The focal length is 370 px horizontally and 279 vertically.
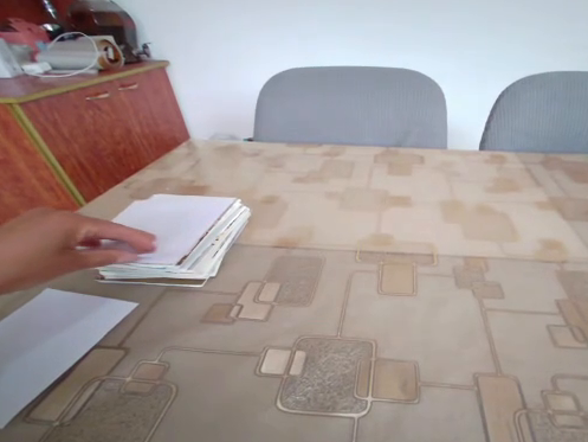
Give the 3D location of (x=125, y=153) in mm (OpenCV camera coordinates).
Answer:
(-597, -323, 1511)

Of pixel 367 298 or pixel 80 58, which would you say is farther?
pixel 80 58

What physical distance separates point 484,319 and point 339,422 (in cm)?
16.5

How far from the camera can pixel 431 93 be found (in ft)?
2.403

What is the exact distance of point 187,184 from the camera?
61.5cm

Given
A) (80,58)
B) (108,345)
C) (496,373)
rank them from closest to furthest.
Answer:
(496,373)
(108,345)
(80,58)

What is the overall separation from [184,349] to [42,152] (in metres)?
1.173

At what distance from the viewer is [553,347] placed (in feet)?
0.889

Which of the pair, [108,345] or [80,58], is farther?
[80,58]

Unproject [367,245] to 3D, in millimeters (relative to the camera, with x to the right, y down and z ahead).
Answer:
(86, 38, 426)

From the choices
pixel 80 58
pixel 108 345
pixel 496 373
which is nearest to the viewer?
pixel 496 373

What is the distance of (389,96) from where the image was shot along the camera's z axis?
29.10 inches

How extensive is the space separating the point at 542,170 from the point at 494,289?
391 millimetres

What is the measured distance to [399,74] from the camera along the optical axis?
727 mm

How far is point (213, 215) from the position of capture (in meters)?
0.436

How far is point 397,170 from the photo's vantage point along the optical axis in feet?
2.024

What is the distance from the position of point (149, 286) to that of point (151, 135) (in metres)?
1.452

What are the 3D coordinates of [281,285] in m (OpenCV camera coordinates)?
(-0.010, 0.085, 0.377)

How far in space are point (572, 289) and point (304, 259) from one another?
11.09 inches

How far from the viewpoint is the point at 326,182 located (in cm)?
58.5

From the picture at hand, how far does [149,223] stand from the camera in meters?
0.434

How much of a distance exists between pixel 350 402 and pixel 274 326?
4.11 inches

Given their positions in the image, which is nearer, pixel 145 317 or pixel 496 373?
pixel 496 373
